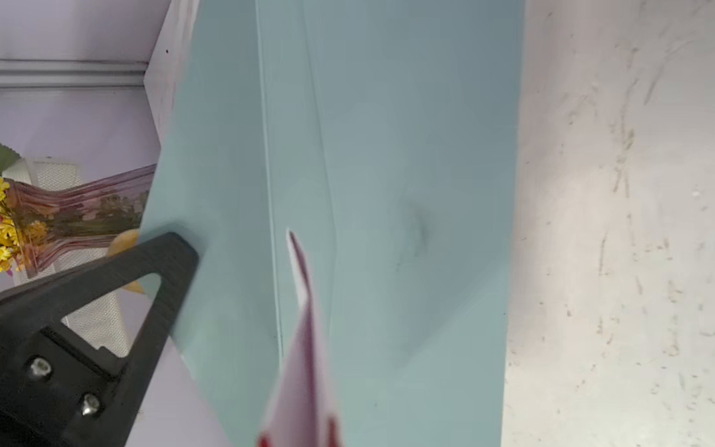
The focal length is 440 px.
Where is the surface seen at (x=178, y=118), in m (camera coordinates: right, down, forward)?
(-0.067, -0.036, 0.164)

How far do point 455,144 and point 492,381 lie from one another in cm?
9.9

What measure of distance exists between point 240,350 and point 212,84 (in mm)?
97

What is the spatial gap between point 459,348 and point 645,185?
0.102 meters

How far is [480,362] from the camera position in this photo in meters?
0.195

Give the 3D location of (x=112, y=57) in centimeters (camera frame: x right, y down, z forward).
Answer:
(-38.5, -24.1, 69.8)

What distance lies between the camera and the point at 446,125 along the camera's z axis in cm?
17.7

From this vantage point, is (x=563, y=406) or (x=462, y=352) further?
(x=563, y=406)

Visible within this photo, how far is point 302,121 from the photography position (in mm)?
170

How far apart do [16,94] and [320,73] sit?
2.278ft

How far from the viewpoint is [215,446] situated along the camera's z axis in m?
0.715

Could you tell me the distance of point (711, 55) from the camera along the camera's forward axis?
0.573 feet

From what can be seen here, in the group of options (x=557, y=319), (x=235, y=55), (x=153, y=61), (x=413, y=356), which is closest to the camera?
(x=235, y=55)

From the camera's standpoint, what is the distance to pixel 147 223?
6.54 inches

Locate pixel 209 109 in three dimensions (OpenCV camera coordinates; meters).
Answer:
(-0.055, -0.039, 0.166)

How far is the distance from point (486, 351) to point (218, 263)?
120mm

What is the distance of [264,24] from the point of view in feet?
0.542

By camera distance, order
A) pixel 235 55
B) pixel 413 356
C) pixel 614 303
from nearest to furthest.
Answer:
pixel 235 55 → pixel 413 356 → pixel 614 303

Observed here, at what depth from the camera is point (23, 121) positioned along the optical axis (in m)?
0.644

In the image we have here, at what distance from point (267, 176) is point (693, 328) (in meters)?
0.186

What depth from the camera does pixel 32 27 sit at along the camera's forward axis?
0.580 meters

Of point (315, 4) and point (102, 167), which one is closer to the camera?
point (315, 4)
